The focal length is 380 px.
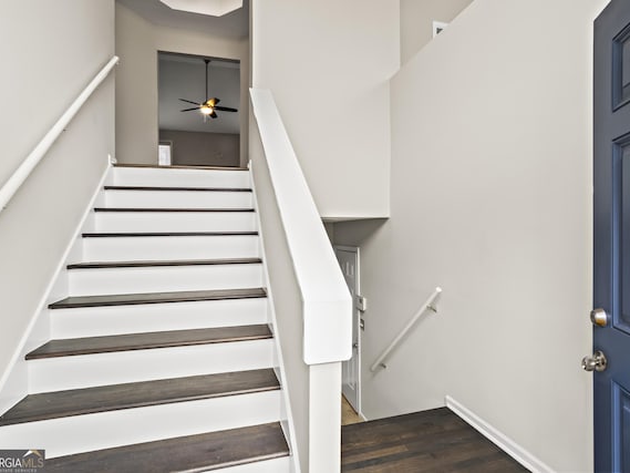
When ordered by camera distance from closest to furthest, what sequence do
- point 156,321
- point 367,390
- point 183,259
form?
point 156,321 < point 183,259 < point 367,390

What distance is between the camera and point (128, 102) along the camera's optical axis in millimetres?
4458

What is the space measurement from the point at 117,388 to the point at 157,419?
0.85ft

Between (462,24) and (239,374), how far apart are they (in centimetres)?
230

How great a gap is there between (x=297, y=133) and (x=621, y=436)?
2.74m

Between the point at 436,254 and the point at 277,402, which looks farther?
the point at 436,254

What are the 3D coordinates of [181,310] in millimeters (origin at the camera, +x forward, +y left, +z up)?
(1970, 682, -379)

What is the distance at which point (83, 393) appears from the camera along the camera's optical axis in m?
1.60

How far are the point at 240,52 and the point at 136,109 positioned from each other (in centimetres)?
146

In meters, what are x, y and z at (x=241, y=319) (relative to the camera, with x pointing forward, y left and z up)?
(2.04, 0.39, -0.44)

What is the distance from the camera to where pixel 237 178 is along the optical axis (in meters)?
3.07

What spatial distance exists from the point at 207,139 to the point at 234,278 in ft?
25.0

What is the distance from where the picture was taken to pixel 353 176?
327 centimetres

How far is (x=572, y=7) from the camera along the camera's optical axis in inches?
59.6

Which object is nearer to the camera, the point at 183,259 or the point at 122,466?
the point at 122,466

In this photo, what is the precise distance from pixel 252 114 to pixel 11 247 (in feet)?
5.60

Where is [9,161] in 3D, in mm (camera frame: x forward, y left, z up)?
(1518, 1181, 291)

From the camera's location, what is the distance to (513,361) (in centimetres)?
183

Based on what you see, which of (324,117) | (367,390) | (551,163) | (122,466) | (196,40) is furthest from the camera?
(196,40)

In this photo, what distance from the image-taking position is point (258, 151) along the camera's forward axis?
2.48 m

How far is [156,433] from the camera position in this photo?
5.01 ft

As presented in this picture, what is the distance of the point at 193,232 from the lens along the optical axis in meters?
2.54
